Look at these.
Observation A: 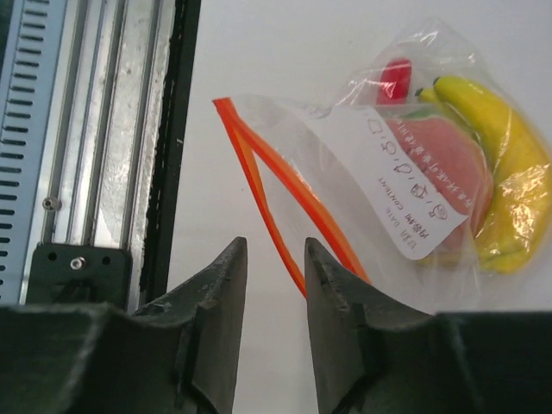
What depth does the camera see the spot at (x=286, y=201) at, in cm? 29.7 centimetres
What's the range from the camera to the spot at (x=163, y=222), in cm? 28.3 centimetres
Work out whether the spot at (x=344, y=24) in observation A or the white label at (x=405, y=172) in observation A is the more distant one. the spot at (x=344, y=24) in observation A
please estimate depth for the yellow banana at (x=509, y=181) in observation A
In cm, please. 26.2 centimetres
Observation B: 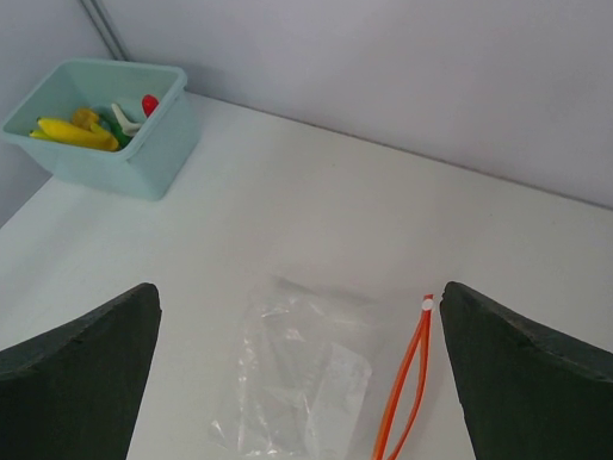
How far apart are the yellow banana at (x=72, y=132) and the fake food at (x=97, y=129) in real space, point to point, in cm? 9.1 centimetres
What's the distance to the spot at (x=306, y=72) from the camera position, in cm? 79.1 centimetres
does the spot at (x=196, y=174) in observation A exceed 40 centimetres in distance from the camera nope
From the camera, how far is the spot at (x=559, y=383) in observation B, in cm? 8.1 centimetres
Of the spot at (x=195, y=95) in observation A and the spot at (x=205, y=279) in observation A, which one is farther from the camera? the spot at (x=195, y=95) in observation A
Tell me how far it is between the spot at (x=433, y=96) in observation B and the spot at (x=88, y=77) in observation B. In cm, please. 64.8 centimetres
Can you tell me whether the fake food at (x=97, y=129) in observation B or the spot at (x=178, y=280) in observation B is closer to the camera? the spot at (x=178, y=280) in observation B
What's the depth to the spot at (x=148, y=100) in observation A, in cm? 28.9 centimetres
